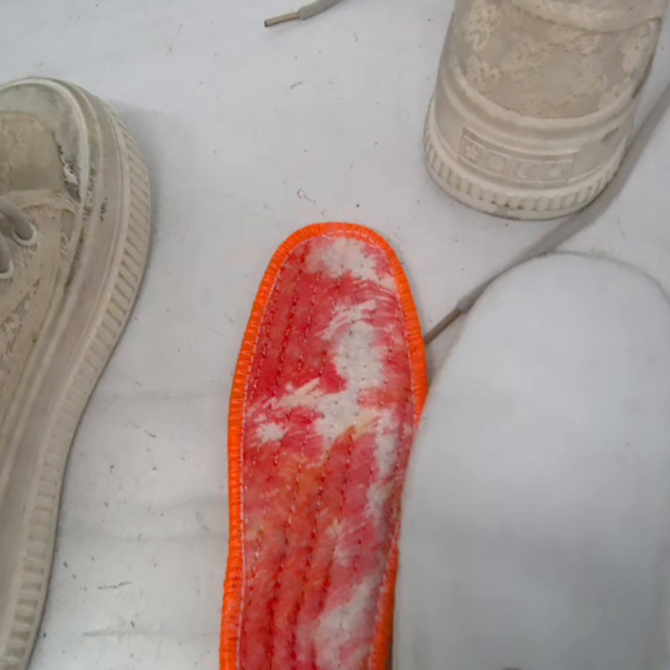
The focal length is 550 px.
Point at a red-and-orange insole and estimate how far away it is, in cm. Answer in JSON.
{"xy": [330, 372], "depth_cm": 20.6}
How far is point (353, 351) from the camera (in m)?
0.207
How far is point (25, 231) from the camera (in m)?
0.201
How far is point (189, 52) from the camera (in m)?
0.294
